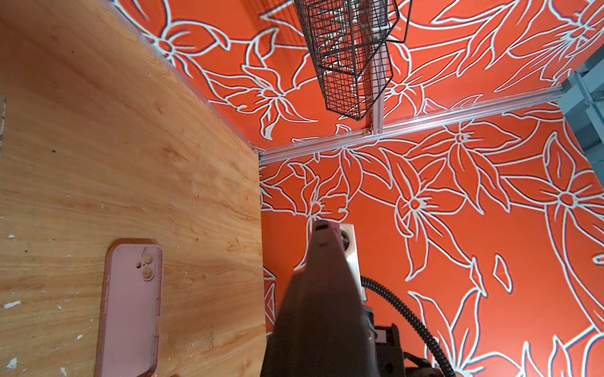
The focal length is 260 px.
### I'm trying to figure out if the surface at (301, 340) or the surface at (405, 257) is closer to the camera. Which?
the surface at (301, 340)

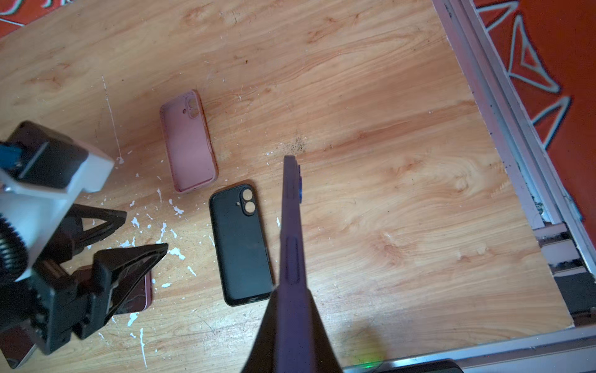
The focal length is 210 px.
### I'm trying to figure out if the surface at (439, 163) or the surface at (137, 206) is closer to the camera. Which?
the surface at (439, 163)

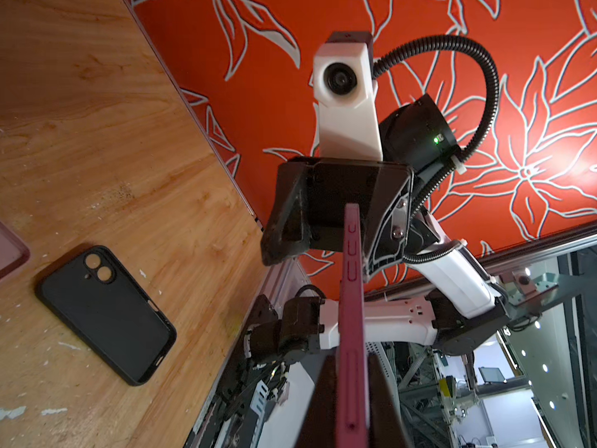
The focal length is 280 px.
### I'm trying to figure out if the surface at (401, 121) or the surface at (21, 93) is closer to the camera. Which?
the surface at (401, 121)

